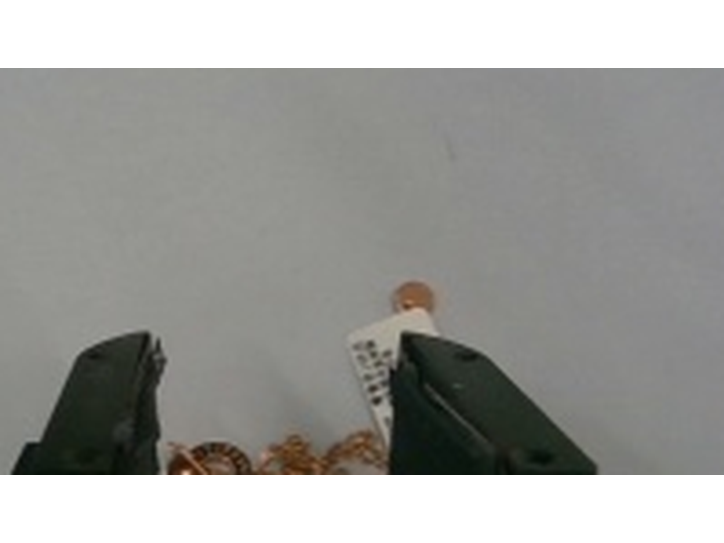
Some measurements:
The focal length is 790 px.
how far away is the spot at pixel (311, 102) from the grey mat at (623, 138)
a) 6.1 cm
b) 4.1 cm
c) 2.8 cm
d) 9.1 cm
a) 6.1 cm
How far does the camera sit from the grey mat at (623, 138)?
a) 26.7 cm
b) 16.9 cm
b) 16.9 cm
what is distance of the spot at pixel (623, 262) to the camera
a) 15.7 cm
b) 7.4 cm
a) 15.7 cm
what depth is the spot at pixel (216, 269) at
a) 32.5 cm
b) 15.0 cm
b) 15.0 cm
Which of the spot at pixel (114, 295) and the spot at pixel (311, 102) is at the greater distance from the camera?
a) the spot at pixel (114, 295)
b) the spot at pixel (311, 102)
b) the spot at pixel (311, 102)
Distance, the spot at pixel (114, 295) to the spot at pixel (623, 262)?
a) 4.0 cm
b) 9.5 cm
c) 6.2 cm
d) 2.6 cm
b) 9.5 cm
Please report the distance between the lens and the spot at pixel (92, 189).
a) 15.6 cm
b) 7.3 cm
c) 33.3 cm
a) 15.6 cm
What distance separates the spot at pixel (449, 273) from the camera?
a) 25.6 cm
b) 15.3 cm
b) 15.3 cm
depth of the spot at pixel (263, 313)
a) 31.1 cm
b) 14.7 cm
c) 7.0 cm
b) 14.7 cm
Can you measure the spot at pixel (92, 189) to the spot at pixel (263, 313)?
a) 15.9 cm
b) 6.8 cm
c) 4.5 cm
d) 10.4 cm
c) 4.5 cm
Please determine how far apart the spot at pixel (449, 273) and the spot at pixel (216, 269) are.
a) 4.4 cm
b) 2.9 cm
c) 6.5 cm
a) 4.4 cm
